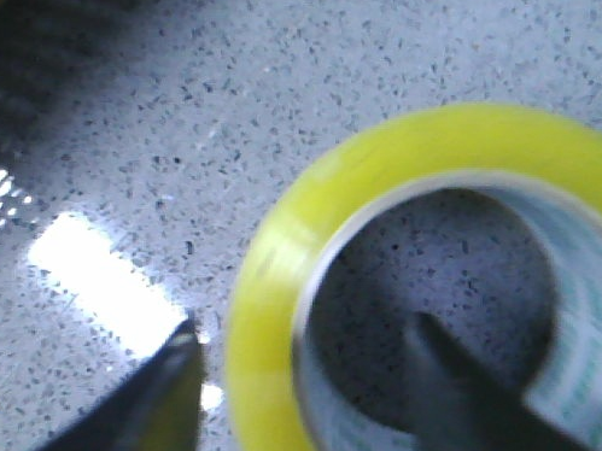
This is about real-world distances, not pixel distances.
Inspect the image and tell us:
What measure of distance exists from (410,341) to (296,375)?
0.04 meters

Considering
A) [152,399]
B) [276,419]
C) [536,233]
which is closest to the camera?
[152,399]

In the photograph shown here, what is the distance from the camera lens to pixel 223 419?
0.10 m

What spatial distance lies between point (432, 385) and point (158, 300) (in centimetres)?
12.1

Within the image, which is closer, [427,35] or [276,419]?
[276,419]

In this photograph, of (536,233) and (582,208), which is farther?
(536,233)

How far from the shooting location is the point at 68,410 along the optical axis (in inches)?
7.51

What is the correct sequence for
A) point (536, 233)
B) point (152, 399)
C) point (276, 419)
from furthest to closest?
point (536, 233), point (276, 419), point (152, 399)

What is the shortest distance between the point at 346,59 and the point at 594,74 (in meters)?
0.08

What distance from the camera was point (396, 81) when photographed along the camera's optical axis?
7.56 inches

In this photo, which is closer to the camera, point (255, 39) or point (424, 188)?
point (424, 188)

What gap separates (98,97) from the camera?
0.20 m

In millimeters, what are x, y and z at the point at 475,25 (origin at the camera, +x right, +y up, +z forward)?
(57, 65, 192)

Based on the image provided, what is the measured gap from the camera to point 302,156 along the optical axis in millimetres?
192

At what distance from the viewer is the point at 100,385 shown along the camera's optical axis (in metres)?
0.19

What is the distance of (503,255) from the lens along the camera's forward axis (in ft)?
0.61

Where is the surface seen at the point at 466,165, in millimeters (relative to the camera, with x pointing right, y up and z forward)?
(39, 14, 138)

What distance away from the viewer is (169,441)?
75mm

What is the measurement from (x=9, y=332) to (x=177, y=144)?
81mm

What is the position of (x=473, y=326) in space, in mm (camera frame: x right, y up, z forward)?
(54, -31, 187)

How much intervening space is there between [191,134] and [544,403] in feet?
0.45

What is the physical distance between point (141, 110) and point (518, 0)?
12.9cm

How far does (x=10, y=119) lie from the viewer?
0.20m
